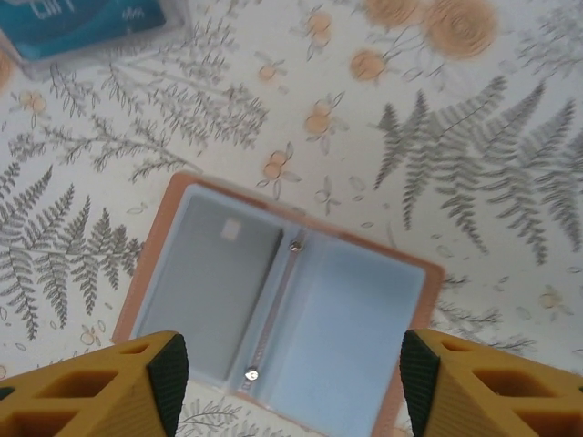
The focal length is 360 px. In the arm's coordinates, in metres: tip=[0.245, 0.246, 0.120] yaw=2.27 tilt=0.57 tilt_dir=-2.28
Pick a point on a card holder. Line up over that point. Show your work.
Card holder: pixel (292, 309)
Spot straight below the gripper: (313, 301)
Gap right in the image ≈ -0.010 m
Gap up in the image ≈ -0.004 m
Image right, in the arm's axes = (cos(yaw), sin(yaw)) = (cos(2.27), sin(2.27)) = (-0.644, 0.765)
Image up, in the arm's axes = (-sin(yaw), cos(yaw)) = (-0.765, -0.644)
Move = gap right × image right + gap up × image up = -0.010 × (-0.644, 0.765) + (-0.004) × (-0.765, -0.644) = (0.010, -0.005) m
New position = tip + move = (0.245, 0.246) + (0.010, -0.005) = (0.255, 0.241) m
Length of the move = √(0.010² + (-0.005)²) = 0.011 m
Lined up before moving (within 0.02 m)? 0.011 < 0.02, so yes
